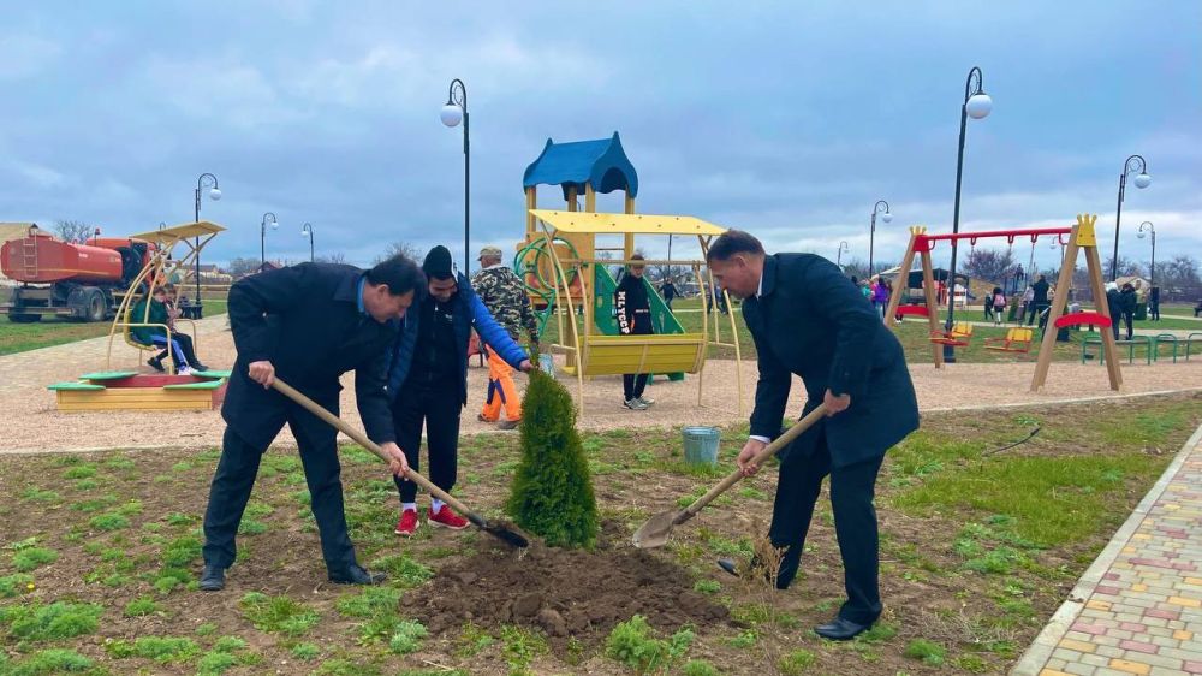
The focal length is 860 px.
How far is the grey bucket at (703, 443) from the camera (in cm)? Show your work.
Edges: (701, 426), (701, 465)
Actual size ~ 30.4 cm
Size in pixels = 465 - 426 = 39 px
Depth = focal length * actual size / size in pixels = 860 * 30.4 / 39 = 670.4 cm
